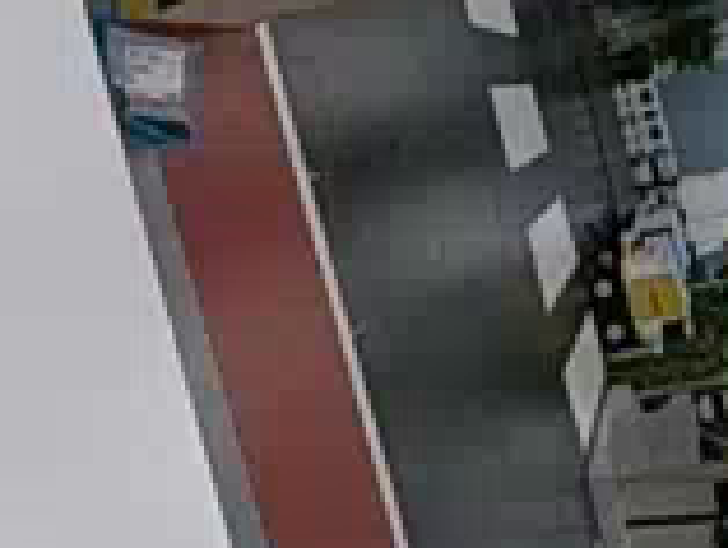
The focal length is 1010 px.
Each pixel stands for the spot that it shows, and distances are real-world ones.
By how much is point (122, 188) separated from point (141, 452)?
5.65 inches

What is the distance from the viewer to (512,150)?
684.4cm

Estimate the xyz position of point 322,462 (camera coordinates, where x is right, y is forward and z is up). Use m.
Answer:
(-0.124, 2.811, -0.518)

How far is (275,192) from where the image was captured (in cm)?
292.2

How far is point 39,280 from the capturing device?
0.454 m

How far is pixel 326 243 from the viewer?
3257mm

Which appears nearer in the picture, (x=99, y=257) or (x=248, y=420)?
(x=99, y=257)

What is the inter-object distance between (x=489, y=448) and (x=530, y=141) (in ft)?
11.812

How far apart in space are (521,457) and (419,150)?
1.636m

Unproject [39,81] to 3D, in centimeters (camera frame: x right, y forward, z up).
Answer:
(-16.3, 48.5, 9.7)

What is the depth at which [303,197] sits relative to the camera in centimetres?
312.8

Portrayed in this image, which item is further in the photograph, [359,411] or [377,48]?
[377,48]

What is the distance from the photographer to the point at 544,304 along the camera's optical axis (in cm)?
680.1

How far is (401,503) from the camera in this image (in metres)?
3.392

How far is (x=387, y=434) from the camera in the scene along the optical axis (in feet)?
11.174

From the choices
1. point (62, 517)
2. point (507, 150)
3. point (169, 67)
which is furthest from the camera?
point (507, 150)

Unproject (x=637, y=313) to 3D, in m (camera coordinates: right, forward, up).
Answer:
(2.130, 8.718, -0.318)

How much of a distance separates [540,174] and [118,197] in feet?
24.096

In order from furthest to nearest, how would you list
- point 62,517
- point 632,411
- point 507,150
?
point 632,411 > point 507,150 > point 62,517

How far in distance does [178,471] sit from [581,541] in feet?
19.440

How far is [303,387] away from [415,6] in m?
2.958

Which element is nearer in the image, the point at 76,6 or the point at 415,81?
the point at 76,6

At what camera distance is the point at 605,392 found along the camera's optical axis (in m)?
8.366
